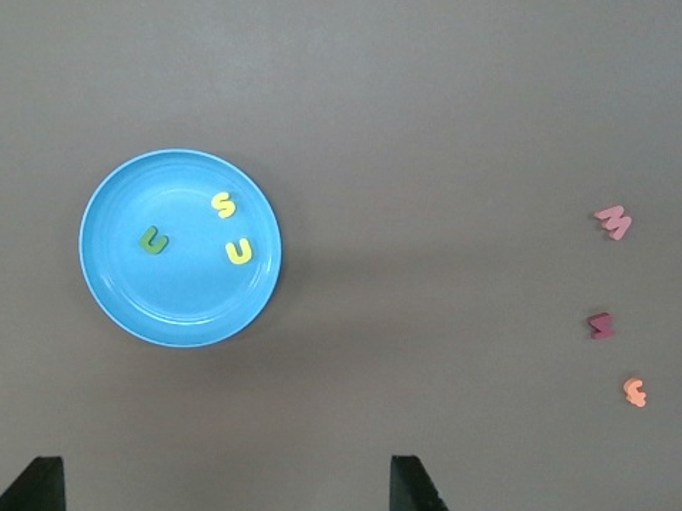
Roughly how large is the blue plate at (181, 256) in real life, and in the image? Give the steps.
Real size ≈ 19.6 cm
Opposite edges: (80, 248), (280, 248)
Apparent size = 280 − 80 = 200 px
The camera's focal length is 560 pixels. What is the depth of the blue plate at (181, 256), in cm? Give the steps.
Depth = focal length × real size / apparent size = 560 × 19.6 / 200 = 54.9 cm
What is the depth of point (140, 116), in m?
0.538
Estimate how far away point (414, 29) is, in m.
0.517
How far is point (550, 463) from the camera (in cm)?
60.9
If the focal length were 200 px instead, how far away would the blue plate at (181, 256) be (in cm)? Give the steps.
Depth = focal length × real size / apparent size = 200 × 19.6 / 200 = 19.6 cm
